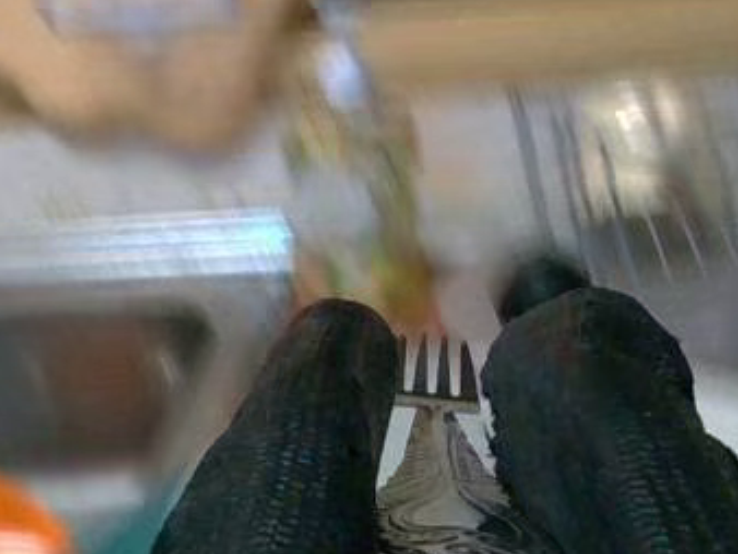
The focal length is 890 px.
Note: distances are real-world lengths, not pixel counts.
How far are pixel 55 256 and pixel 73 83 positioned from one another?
0.13 m

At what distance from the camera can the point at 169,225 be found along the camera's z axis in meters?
0.66

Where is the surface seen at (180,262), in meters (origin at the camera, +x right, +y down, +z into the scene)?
(-0.137, -0.011, 0.637)

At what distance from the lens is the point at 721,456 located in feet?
0.23

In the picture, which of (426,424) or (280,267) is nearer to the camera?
(426,424)

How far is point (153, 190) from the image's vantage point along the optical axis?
2.171ft

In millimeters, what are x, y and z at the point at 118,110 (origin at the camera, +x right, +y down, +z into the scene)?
(-181, -121, 630)

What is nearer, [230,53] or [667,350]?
[667,350]

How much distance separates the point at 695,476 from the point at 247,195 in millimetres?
608

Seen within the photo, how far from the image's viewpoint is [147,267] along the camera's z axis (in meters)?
0.64

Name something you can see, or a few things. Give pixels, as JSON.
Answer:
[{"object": "silver fork", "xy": [439, 480]}]

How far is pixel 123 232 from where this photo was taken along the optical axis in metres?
0.67

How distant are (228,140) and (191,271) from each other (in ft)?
0.33

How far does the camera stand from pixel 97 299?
1.949 ft

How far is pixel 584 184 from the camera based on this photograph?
52.9 centimetres

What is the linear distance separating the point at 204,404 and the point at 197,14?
279 millimetres

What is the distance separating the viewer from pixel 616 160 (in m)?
0.51

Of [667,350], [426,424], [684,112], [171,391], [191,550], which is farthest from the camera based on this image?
[171,391]
